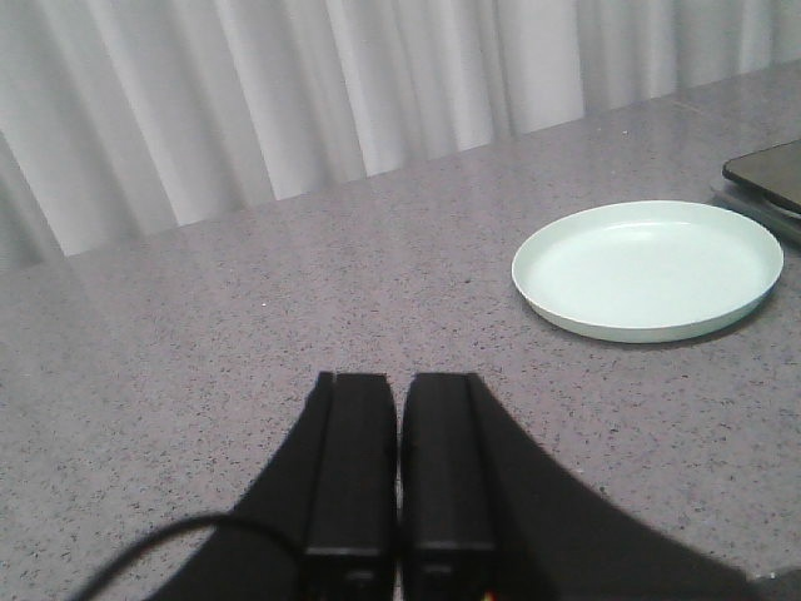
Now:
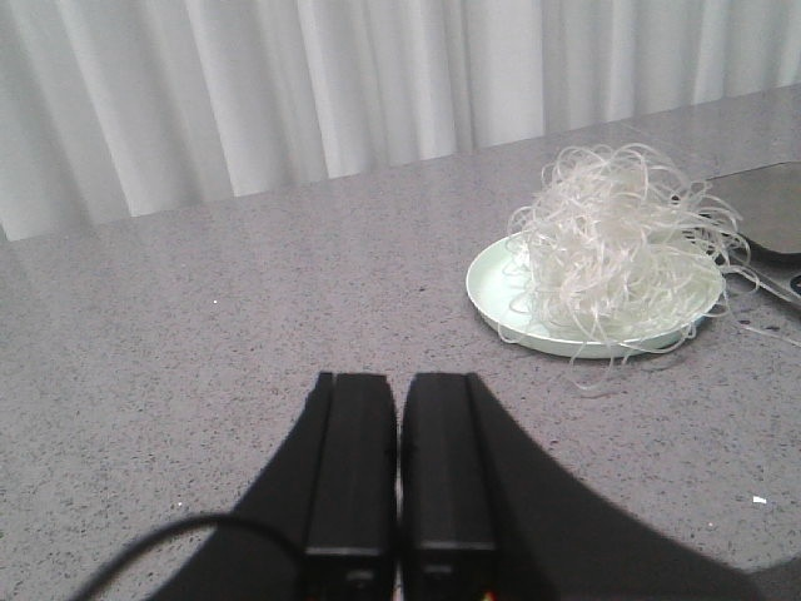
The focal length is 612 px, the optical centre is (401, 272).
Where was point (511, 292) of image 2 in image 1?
[558, 279]
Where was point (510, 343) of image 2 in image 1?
[561, 331]
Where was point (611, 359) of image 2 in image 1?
[669, 343]
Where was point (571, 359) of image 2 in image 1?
[626, 345]
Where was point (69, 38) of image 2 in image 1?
[110, 56]
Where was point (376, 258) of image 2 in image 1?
[419, 253]
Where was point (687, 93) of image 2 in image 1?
[732, 63]
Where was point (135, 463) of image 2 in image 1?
[197, 466]
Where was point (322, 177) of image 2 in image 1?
[360, 175]
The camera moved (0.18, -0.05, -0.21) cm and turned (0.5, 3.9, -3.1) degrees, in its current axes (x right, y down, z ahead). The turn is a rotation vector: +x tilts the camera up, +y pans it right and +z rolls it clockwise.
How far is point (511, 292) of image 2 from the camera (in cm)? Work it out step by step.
Same point in image 1: (558, 279)
Lens distortion: small
Without the rotation = (558, 279) rotated by (-0.5, -3.9, 3.1) degrees = (514, 291)
Disparity in x = 514 - 511 = 3 px, too small to triangulate
Estimated depth ~ 50.0 cm
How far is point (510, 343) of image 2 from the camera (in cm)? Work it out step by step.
Same point in image 1: (561, 331)
Lens distortion: small
Without the rotation = (561, 331) rotated by (-0.5, -3.9, 3.1) degrees = (514, 343)
Disparity in x = 514 - 510 = 4 px, too small to triangulate
Estimated depth ~ 44.3 cm
